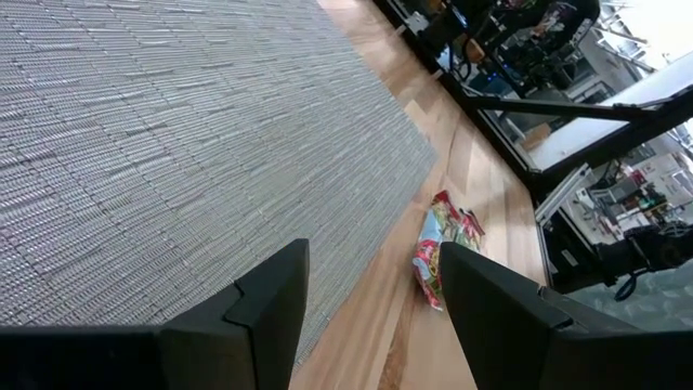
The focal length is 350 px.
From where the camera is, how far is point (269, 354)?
0.223ft

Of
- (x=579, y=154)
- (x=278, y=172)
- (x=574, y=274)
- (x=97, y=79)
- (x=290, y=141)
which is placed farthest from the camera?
(x=574, y=274)

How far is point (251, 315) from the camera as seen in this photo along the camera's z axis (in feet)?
0.20

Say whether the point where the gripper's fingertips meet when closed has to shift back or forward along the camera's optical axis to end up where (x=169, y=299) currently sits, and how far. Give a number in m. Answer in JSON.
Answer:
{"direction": "forward", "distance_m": 0.037}

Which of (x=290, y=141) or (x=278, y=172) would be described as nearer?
(x=278, y=172)

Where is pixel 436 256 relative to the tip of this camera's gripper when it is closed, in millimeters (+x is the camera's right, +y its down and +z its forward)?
(60, 27, 171)

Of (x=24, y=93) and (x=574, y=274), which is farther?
(x=574, y=274)

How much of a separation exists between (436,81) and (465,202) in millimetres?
318

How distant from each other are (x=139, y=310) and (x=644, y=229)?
35.91 inches

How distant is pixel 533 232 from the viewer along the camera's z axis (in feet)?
1.89

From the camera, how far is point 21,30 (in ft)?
0.54

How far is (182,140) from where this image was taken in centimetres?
19.3

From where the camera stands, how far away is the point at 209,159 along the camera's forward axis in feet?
0.65

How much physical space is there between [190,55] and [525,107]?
0.60 meters

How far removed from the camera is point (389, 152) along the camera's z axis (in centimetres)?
36.0

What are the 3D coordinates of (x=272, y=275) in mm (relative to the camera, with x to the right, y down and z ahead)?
(-17, 17, 79)

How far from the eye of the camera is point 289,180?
23.6cm

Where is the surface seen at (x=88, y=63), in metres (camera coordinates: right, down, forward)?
(-0.134, -0.069, 0.178)

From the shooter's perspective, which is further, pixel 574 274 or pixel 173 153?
pixel 574 274

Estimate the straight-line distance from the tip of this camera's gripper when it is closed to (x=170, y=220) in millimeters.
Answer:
110

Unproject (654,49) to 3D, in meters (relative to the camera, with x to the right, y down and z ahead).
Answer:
(3.060, -1.491, 3.475)

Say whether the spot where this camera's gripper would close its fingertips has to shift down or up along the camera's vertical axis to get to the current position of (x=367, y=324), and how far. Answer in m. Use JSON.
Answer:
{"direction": "down", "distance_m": 0.058}

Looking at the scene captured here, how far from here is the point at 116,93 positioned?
180mm

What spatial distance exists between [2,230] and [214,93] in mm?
139

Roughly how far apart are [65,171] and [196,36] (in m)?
0.15

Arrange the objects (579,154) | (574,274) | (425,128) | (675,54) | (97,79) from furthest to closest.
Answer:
(675,54), (574,274), (579,154), (425,128), (97,79)

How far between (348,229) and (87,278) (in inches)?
6.11
